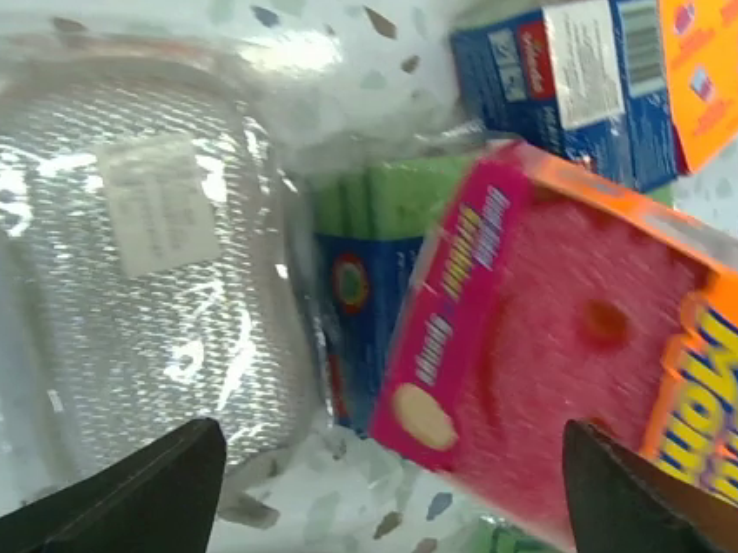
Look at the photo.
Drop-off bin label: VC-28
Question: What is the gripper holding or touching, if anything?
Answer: It seems to be holding a pink and orange pack

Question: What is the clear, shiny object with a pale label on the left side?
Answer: A clear plastic container

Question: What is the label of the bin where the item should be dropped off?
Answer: The drop-off bin label is VC-28.

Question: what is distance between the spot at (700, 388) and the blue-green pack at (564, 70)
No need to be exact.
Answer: 0.16 metres.

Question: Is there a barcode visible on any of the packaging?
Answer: Yes, there is a barcode on one of the packs.

